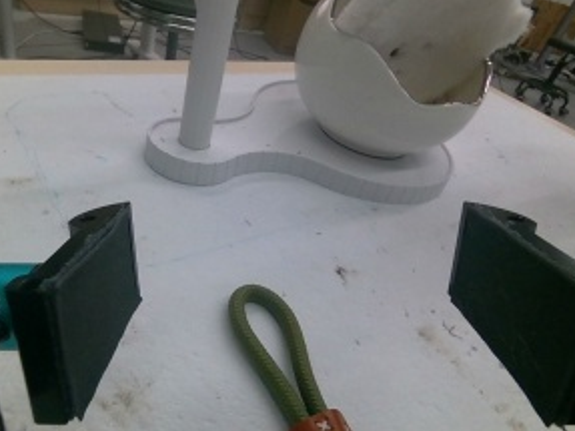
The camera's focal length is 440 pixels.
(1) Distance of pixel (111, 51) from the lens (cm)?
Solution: Close to 198.7 centimetres.
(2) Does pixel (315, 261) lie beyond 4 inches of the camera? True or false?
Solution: true
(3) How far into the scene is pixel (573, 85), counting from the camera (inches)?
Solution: I'd estimate 155.5 inches.
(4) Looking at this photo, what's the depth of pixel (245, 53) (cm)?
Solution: 253.5 centimetres from the camera.
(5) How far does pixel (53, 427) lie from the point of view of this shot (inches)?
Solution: Approximately 5.0 inches.
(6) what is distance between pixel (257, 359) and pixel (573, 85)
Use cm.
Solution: Just about 467.9 centimetres.
